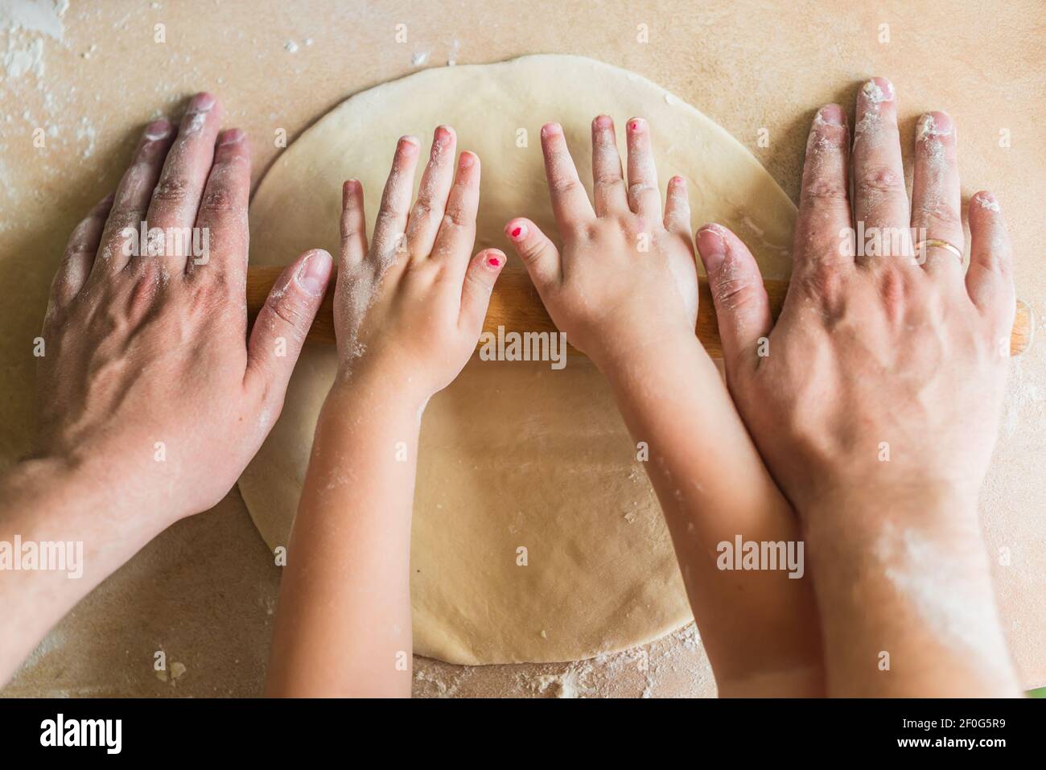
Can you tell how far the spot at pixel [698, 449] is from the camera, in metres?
0.384

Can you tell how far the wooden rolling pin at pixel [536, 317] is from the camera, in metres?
0.425

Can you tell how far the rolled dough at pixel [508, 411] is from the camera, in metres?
0.442

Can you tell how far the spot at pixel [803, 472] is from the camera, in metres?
0.386

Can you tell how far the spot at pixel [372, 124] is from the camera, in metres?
0.468

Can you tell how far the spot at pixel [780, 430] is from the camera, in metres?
0.394

